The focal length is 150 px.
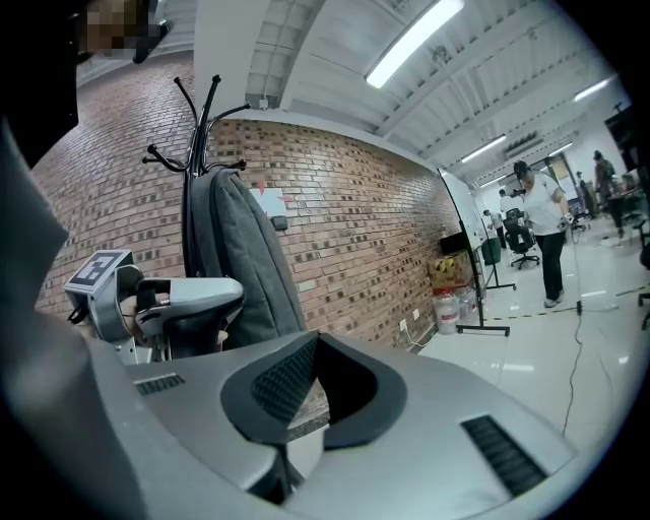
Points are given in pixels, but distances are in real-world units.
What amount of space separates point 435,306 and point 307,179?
1.879 m

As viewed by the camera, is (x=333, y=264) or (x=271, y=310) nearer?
(x=271, y=310)

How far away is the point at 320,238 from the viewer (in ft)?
3.416

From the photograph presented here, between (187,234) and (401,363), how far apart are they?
0.393m

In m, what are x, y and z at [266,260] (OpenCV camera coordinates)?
(-0.080, 0.002, 0.210)

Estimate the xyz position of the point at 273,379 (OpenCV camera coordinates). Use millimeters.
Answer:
(-24, 59, 61)

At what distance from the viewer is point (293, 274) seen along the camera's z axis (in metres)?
0.907

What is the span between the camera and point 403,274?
4.514ft

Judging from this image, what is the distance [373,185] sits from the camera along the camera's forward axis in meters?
1.435

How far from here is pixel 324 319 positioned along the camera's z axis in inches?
36.83

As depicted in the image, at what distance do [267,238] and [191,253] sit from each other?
0.595 feet

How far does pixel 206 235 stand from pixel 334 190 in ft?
3.833

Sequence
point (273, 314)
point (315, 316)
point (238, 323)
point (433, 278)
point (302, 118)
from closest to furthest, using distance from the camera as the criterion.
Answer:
1. point (238, 323)
2. point (273, 314)
3. point (315, 316)
4. point (302, 118)
5. point (433, 278)

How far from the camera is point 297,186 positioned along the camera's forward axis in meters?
1.034

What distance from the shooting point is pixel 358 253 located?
1162mm

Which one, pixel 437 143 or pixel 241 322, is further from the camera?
pixel 437 143

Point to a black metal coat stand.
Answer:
(193, 152)

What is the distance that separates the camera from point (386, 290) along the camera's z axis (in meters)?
1.230
